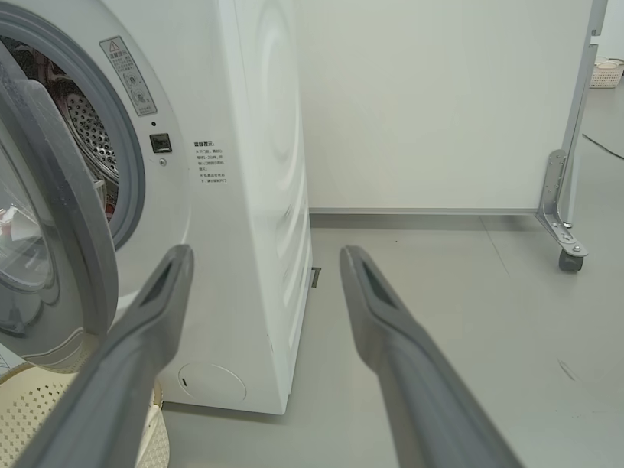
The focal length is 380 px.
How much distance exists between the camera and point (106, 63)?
0.34m

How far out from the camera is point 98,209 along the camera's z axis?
256 mm

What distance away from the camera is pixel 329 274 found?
0.92m

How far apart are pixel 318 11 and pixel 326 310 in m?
0.62

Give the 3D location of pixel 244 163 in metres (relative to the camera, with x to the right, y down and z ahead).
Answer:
(-0.068, -0.071, 0.370)

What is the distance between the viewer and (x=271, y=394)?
537 mm

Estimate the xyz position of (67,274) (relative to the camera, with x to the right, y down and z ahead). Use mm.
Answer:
(-192, 32, 266)

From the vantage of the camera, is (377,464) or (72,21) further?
(377,464)

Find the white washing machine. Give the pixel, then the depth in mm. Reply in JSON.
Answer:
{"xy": [252, 177], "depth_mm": 390}

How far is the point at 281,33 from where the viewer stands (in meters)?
0.55

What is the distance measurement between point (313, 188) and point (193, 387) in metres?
0.61

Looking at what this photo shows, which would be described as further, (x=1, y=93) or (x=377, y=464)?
(x=377, y=464)

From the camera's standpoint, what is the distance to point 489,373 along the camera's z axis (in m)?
0.66

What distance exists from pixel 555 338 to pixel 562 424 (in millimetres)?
188

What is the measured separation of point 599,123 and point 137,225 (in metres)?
2.05

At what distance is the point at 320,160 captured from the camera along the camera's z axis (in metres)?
0.96

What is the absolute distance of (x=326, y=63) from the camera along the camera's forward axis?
0.85 m

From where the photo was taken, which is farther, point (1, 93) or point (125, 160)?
point (125, 160)
